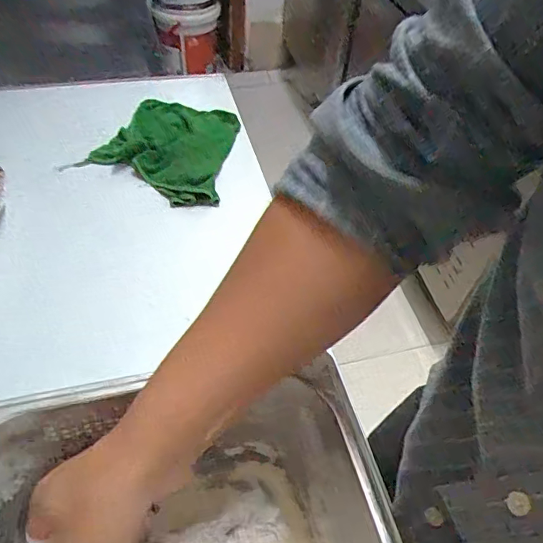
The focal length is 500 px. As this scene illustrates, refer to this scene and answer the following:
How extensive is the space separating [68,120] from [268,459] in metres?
0.722

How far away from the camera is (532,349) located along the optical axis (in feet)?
0.839

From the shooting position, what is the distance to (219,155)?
750 millimetres

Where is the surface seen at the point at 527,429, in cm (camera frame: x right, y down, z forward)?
(13.2, 8.1, 25.8)

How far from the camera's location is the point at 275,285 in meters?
0.286

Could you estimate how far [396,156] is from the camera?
249 millimetres

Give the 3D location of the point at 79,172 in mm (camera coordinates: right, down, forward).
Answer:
(-257, -132, 668)

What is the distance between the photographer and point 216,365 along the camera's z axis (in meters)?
0.285

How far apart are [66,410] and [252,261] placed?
156mm

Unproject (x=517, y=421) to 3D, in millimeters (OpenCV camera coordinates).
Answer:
(131, 80, 265)

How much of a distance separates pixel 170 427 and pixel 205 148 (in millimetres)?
537

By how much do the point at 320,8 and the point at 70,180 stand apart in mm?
387

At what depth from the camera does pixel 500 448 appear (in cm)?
27.0

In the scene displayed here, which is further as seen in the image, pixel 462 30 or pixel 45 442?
pixel 45 442

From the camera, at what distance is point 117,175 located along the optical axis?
0.677 meters

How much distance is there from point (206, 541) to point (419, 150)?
1.035 ft

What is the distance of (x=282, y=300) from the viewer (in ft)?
0.932

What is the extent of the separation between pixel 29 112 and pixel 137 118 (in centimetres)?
23.5

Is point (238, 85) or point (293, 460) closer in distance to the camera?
point (293, 460)

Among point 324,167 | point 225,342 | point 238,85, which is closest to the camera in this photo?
point 324,167

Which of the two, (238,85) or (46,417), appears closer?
(46,417)

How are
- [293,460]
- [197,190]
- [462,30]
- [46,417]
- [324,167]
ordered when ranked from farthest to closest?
[197,190]
[293,460]
[46,417]
[324,167]
[462,30]

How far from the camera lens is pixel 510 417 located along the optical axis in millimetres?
270
